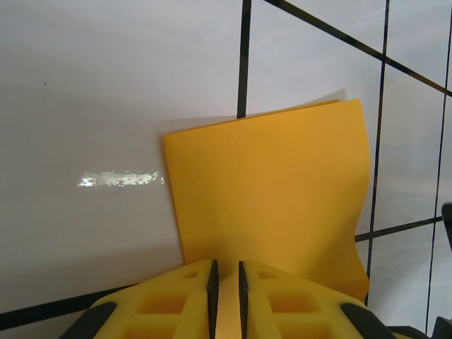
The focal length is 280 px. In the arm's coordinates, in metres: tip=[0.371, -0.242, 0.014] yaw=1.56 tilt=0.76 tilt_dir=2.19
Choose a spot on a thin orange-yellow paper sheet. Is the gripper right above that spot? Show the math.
Thin orange-yellow paper sheet: at (269, 187)
Going straight down, the gripper lands at: (221, 268)
Error right in the picture ≈ 0.023 m
Error up in the picture ≈ 0.027 m
Picture right, in the arm's axes = (cos(yaw), sin(yaw)) = (cos(1.56), sin(1.56)) = (0.011, 1.000)
Picture up, in the arm's axes = (-sin(yaw), cos(yaw)) = (-1.000, 0.011)
Move = error right × picture right + error up × picture up = 0.023 × (0.011, 1.000) + 0.027 × (-1.000, 0.011) = (-0.027, 0.023) m
Target = tip + move = (0.371, -0.242) + (-0.027, 0.023) = (0.344, -0.219) m
Length of the move = √((-0.027)² + 0.023²) = 0.035 m
Lined up (within 0.02 m)? 0.035 ≥ 0.02, so no
